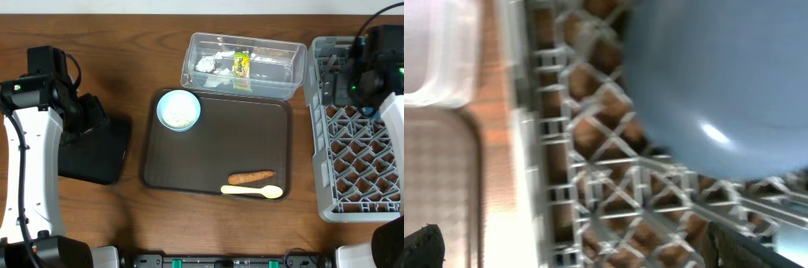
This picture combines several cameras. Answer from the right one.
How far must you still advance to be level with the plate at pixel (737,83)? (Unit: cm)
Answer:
Approximately 10.6 cm
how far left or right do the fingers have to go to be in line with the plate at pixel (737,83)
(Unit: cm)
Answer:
Right: 11.0 cm
